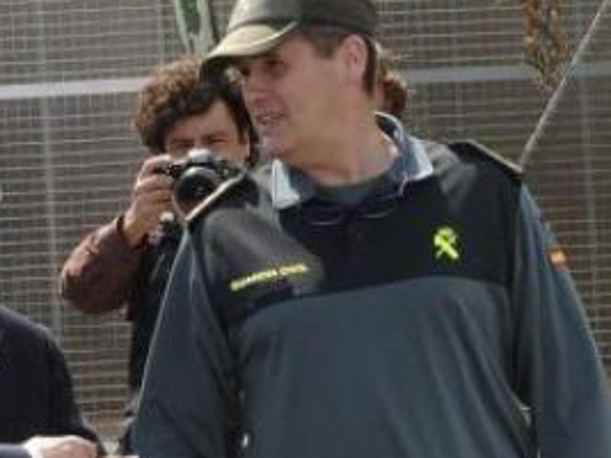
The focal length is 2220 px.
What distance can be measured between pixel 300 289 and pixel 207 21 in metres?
3.02

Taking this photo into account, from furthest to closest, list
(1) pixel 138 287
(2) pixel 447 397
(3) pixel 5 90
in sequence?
(3) pixel 5 90 → (1) pixel 138 287 → (2) pixel 447 397

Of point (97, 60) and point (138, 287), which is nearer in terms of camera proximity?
point (138, 287)

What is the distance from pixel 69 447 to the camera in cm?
394

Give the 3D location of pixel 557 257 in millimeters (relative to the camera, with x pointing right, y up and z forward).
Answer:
(464, -53, 4135)

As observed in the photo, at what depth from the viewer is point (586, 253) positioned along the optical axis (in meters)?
14.1

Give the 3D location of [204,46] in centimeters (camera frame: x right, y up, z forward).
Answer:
(-31, 56, 681)

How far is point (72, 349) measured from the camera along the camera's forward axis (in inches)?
529

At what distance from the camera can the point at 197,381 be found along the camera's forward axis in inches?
161

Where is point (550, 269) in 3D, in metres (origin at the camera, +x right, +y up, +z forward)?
(0.45, -0.07, 4.11)

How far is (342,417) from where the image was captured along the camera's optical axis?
3944 mm

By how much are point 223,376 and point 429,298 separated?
0.42m

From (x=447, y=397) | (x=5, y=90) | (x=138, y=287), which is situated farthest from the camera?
(x=5, y=90)

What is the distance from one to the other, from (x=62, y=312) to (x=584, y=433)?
9.41 m

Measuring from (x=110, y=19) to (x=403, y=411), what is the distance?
9517 mm

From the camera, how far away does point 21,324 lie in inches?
183

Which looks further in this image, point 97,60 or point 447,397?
point 97,60

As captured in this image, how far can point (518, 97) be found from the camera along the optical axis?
14.1 m

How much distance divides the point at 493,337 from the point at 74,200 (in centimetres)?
937

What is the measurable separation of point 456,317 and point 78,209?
9416 millimetres

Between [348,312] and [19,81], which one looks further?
[19,81]

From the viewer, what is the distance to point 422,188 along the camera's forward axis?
13.5 ft

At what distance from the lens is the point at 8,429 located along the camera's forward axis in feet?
14.6
